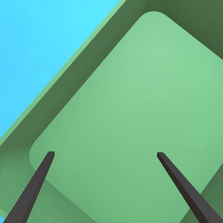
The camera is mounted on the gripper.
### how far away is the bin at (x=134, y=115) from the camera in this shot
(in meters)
approx. 0.207 m

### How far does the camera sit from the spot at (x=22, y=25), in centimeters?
approx. 20.4 cm

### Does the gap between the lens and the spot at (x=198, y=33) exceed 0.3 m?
no

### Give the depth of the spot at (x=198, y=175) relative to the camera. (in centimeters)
approx. 21.0 cm

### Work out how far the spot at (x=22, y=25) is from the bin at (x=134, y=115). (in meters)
approx. 0.181 m

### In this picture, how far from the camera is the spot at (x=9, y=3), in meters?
approx. 0.205 m

